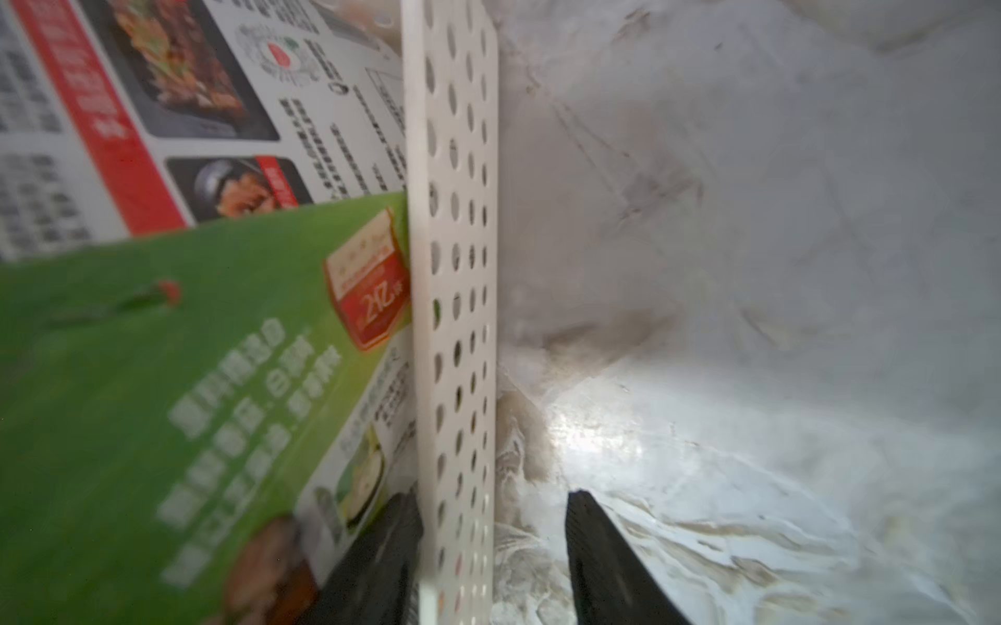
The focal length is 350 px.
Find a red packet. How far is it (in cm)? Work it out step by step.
Position in the image: (366, 267)
Endpoints: (354, 235), (385, 338)
Size in pixels = √((385 − 354)² + (338 − 235)²) = 108 px
Actual size ≈ 2.3 cm
Depth = focal length × actual size ÷ size in pixels = 350 × 2.3 ÷ 108 = 7.5 cm
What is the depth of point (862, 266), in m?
0.12
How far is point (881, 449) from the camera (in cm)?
12.6
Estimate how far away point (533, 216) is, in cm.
15.7
